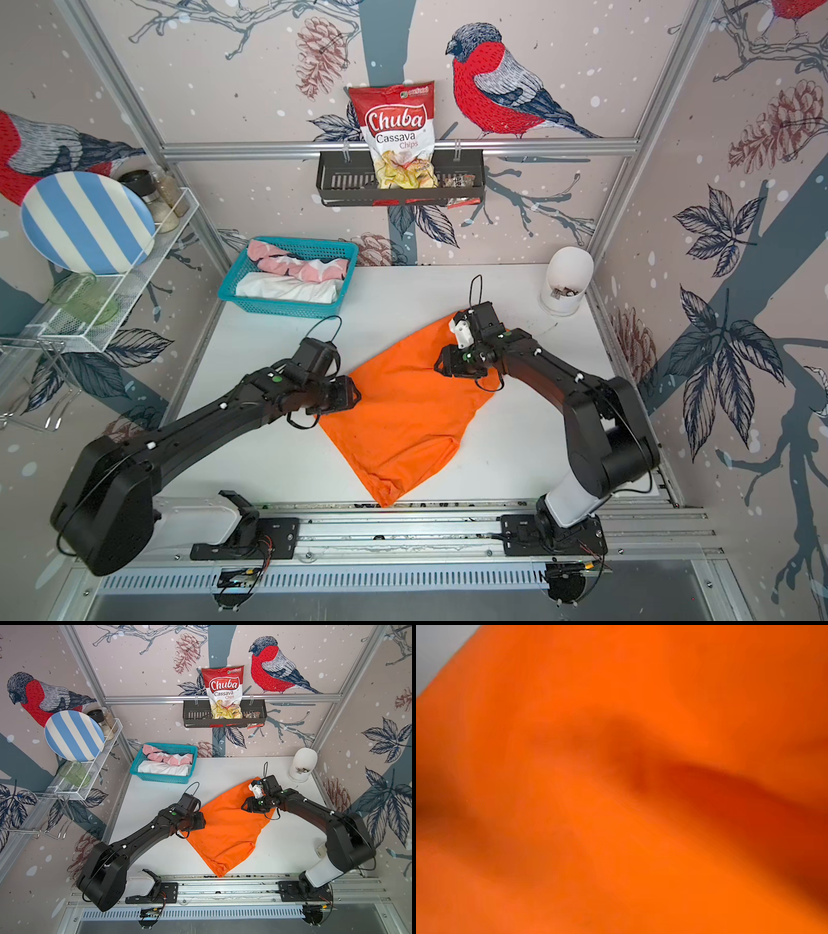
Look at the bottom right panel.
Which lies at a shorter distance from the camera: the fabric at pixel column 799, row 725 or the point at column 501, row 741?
the fabric at pixel column 799, row 725

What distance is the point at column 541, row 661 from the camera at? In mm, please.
200 millimeters

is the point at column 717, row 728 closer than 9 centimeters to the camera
no

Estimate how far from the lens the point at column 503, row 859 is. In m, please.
0.224 meters

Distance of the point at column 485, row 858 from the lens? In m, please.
0.234 meters

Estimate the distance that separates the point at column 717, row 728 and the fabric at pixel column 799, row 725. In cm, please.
2.9 centimeters

